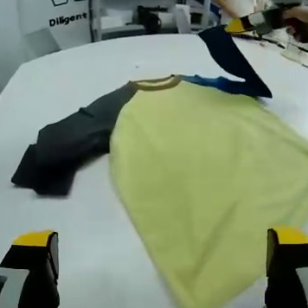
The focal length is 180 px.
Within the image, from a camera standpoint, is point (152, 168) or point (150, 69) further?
point (150, 69)

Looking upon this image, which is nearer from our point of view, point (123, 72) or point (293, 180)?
point (293, 180)

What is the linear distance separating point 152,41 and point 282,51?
4.071ft

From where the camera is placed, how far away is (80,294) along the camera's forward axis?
12.8cm

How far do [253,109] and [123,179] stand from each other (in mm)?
308

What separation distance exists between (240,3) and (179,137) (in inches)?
63.81

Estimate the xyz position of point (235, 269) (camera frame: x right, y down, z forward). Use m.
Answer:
(0.081, 0.116, 0.144)

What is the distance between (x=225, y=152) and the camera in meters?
0.258

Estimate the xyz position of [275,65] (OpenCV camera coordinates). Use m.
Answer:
(0.603, -0.442, 0.690)

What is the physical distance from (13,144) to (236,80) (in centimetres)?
53.9

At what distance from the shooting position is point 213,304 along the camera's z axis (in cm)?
12.2

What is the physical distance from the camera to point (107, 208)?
20.0 centimetres

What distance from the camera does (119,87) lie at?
410 millimetres

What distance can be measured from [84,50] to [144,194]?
0.830 m

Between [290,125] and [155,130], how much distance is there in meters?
0.298

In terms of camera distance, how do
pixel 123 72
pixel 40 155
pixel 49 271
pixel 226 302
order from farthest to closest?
pixel 123 72 > pixel 40 155 > pixel 226 302 > pixel 49 271

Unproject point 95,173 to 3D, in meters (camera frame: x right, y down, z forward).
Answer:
(-0.077, 0.026, 0.235)

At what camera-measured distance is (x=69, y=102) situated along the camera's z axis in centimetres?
37.0

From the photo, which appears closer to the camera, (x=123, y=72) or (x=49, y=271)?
(x=49, y=271)

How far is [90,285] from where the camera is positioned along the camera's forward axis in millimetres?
137

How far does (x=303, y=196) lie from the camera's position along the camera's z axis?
0.641 feet

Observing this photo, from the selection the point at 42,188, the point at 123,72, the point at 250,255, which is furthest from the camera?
the point at 123,72

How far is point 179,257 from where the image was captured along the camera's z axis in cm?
16.0
